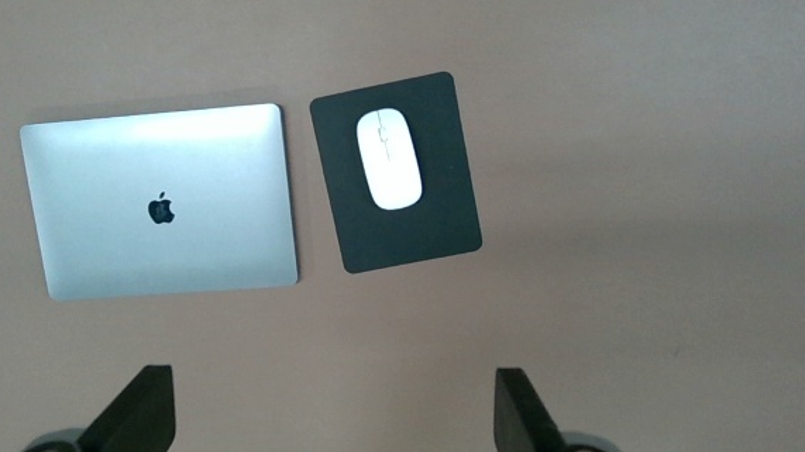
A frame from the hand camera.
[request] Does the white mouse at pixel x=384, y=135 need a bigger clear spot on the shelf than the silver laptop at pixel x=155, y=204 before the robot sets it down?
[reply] no
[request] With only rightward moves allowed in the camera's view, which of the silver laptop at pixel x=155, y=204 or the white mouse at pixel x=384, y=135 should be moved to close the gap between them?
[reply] the silver laptop
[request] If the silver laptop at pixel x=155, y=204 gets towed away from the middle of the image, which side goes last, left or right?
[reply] right
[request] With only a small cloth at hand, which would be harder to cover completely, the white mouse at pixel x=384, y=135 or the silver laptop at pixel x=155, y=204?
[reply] the silver laptop
